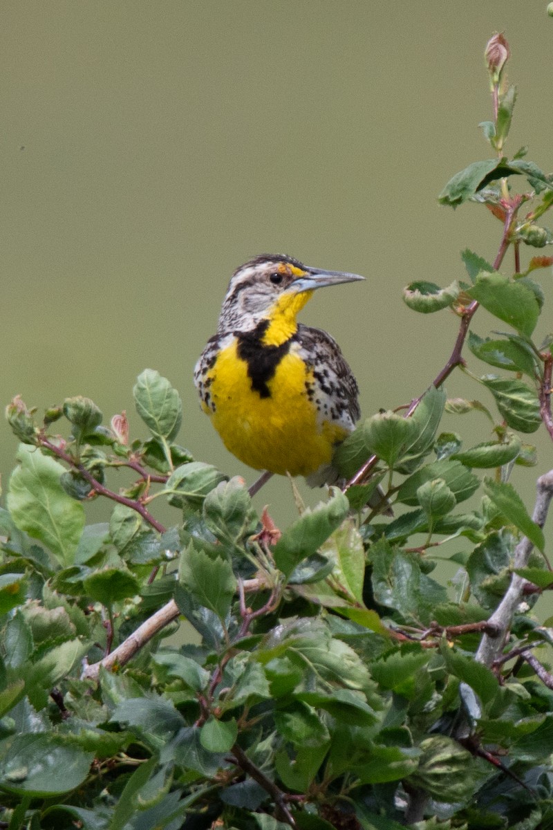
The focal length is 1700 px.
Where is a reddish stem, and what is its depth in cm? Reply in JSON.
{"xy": [101, 486], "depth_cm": 88.0}
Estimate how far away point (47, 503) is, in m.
0.882
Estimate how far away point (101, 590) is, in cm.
79.7
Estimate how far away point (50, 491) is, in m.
0.884
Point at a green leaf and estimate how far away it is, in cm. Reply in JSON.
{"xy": [45, 503], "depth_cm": 88.2}
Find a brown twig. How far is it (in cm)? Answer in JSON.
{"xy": [460, 335], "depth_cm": 86.2}
